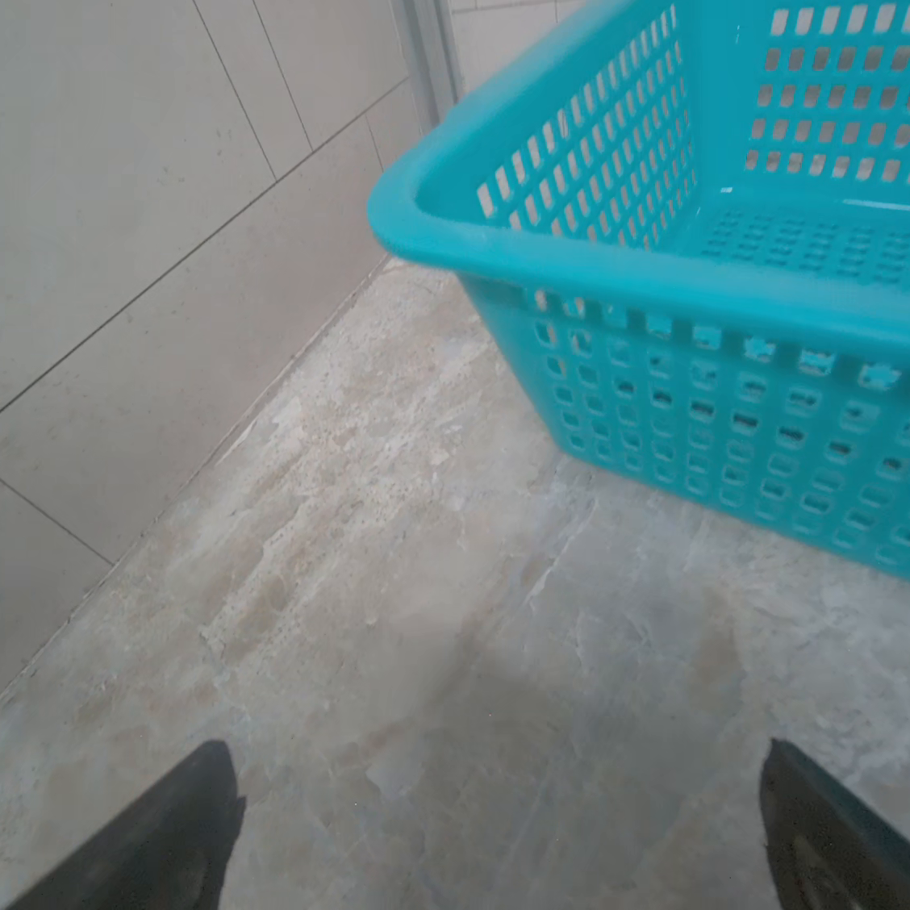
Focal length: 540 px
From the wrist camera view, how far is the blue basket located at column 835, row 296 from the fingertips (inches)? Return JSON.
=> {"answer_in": 3.7}
